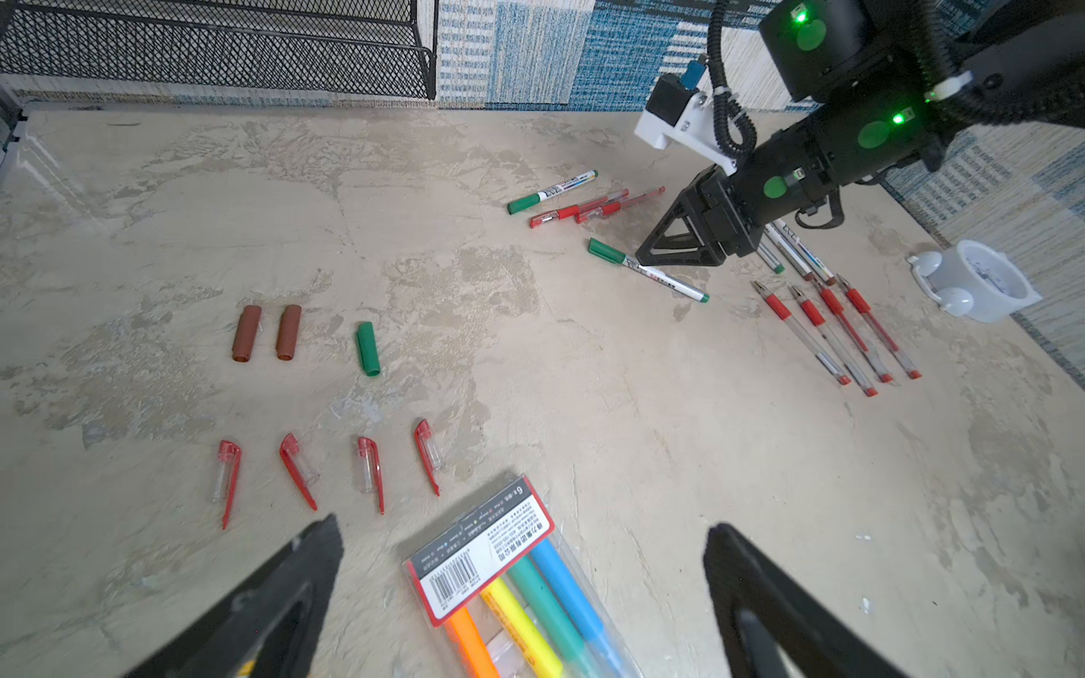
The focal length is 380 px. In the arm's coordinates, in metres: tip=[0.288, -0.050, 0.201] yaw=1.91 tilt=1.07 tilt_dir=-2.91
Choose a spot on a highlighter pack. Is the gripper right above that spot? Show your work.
Highlighter pack: pixel (499, 582)
Spot straight below the gripper: (467, 580)
Offset right in the image ~ 0.020 m
Offset up in the image ~ -0.001 m
Image right, in the arm's axes = (cos(yaw), sin(yaw)) = (cos(1.91), sin(1.91)) = (-0.333, 0.943)
Image up, in the arm's axes = (-sin(yaw), cos(yaw)) = (-0.943, -0.333)
Move = offset right * image right + offset up * image up = 0.020 * (-0.333, 0.943) + (-0.001) * (-0.943, -0.333) = (-0.006, 0.019) m
Goal = tip + move = (0.288, -0.050) + (-0.006, 0.019) = (0.282, -0.031) m
Distance to move = sqrt((-0.006)**2 + 0.019**2) = 0.01992 m
Lined up (within 0.02 m)? 0.01992 < 0.02, so yes
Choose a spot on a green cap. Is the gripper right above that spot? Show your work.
Green cap: pixel (597, 248)
Spot straight below the gripper: (467, 580)
Offset right in the image ~ 0.122 m
Offset up in the image ~ 0.289 m
Image right, in the arm's axes = (cos(yaw), sin(yaw)) = (cos(1.91), sin(1.91)) = (-0.333, 0.943)
Image up, in the arm's axes = (-sin(yaw), cos(yaw)) = (-0.943, -0.333)
Move = offset right * image right + offset up * image up = 0.122 * (-0.333, 0.943) + 0.289 * (-0.943, -0.333) = (-0.313, 0.019) m
Goal = tip + move = (0.288, -0.050) + (-0.313, 0.019) = (-0.025, -0.031) m
Distance to move = sqrt((-0.313)**2 + 0.019**2) = 0.314 m
Lined up (within 0.02 m)? 0.314 >= 0.02, so no
